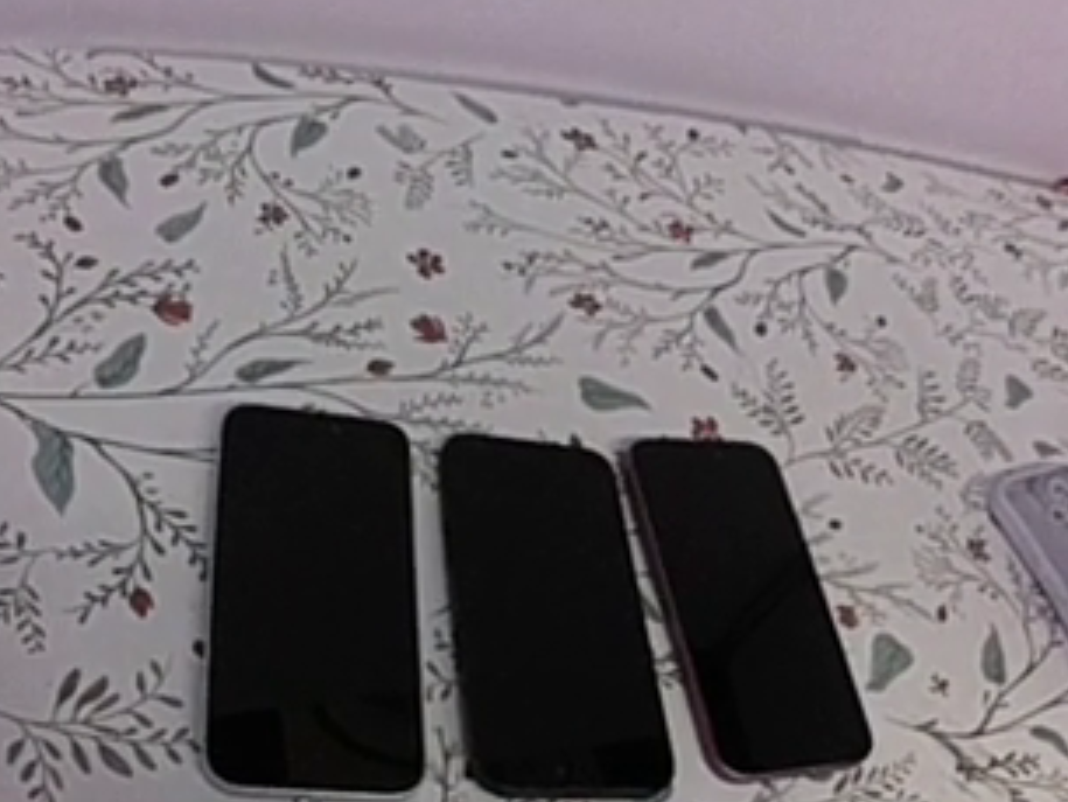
What's the range from the camera to the phone case at (1052, 513)?
Depth: 56.2 cm.
Width across the black-screened phone at (313, 590), please.
Around 6.8 cm across.
Depth estimate for the black-screened phone at (313, 590), please.
It's roughly 38.7 cm from the lens.
